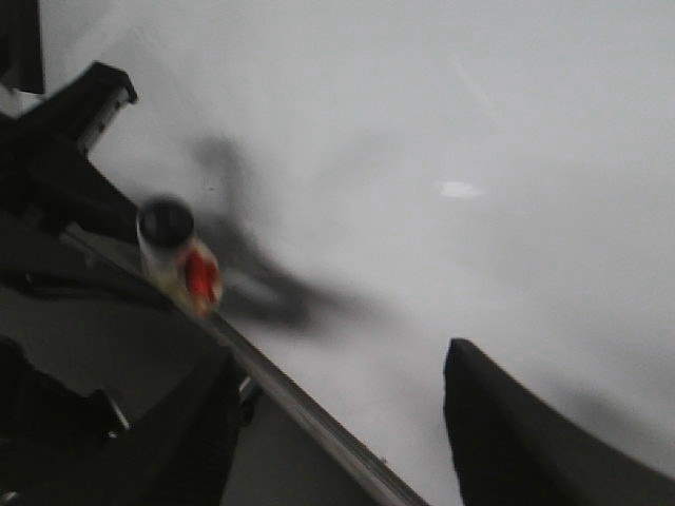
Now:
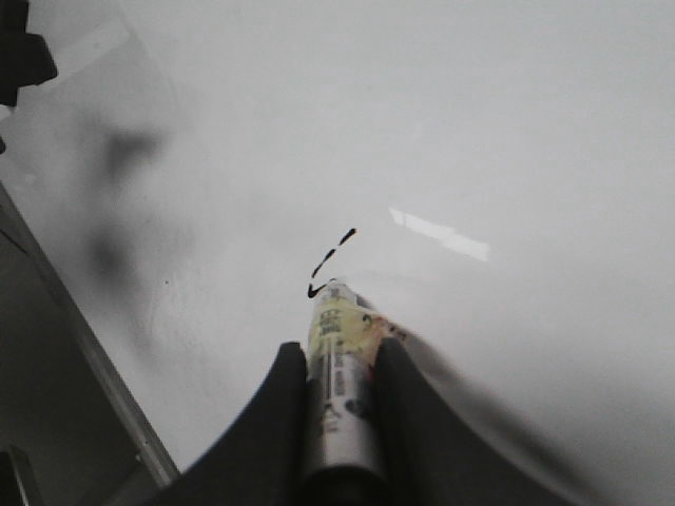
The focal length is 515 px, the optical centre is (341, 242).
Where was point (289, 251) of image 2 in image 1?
[307, 114]
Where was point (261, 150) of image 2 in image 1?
[269, 37]
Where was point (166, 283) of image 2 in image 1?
[208, 189]
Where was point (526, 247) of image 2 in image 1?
[492, 23]
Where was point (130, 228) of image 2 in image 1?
[169, 156]
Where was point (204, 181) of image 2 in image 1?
[226, 86]
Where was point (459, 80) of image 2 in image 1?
out of view
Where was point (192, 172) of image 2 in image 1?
[215, 83]
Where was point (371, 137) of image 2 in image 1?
out of view
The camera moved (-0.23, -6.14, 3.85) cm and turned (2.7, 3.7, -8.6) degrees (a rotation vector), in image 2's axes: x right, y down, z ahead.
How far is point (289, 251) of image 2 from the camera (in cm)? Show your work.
Same point in image 1: (307, 114)
Lens distortion: small
With the camera's turn undone = (307, 114) rotated by (-2.7, -3.7, 8.6) degrees = (292, 133)
Shift in y = 133 - 251 = -118 px
Pixels from centre = 133 - 242 = -109 px
Depth = (focal length × move down - pixels from centre × move ahead) / shift = (515 × (-6.14) - (-109) × 3.85) / (-118) = (-3162.1 - (-419.65)) / (-118) = -2742.45 / (-118) = 23.2 cm
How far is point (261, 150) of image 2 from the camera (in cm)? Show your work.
Same point in image 1: (269, 37)
Lens distortion: small
With the camera's turn undone = (269, 37) rotated by (-2.7, -3.7, 8.6) degrees = (266, 52)
Shift in y = 52 - 150 = -98 px
Pixels from centre = 52 - 242 = -190 px
Depth = (focal length × move down - pixels from centre × move ahead) / shift = (515 × (-6.14) - (-190) × 3.85) / (-98) = (-3162.1 - (-731.5)) / (-98) = -2430.6 / (-98) = 24.8 cm
